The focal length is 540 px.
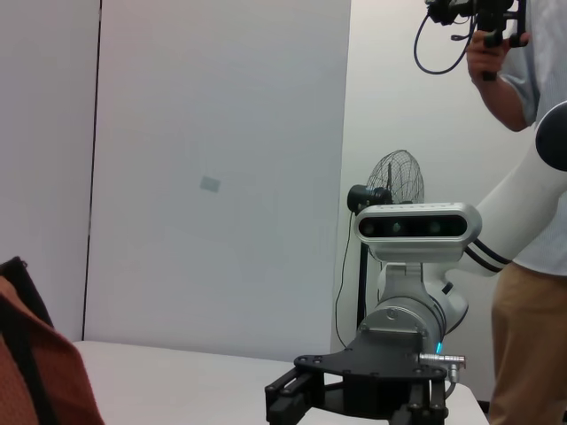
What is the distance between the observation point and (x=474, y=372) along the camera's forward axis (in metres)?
2.522

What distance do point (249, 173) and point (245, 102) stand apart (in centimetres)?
10.7

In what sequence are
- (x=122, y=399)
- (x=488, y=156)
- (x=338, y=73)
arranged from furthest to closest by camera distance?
(x=488, y=156), (x=338, y=73), (x=122, y=399)

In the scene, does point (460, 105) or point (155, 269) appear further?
point (460, 105)

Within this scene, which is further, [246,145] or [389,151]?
[389,151]

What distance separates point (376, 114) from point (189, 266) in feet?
5.907

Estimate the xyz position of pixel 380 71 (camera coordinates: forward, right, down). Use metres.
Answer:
(2.451, 0.465, -0.650)

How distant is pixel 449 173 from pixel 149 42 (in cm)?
185.8

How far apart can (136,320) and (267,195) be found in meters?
0.298

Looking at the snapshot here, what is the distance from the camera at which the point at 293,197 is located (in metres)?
0.813

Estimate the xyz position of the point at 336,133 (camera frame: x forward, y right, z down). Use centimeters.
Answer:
(79.6, 8.6, -12.1)

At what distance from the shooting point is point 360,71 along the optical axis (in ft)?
8.101

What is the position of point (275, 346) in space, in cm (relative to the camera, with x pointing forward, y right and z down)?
(83.3, -0.4, 20.4)

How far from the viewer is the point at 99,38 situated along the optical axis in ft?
2.811

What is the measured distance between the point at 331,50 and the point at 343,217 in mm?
1873

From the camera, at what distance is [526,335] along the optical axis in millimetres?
1126

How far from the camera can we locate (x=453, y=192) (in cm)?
242.5

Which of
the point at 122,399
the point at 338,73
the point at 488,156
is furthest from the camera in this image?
the point at 488,156

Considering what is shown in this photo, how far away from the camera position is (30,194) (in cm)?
75.1

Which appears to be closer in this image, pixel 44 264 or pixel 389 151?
pixel 44 264

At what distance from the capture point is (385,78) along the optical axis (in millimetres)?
2449

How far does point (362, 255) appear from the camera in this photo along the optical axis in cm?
258.9

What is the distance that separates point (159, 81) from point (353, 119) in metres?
1.748
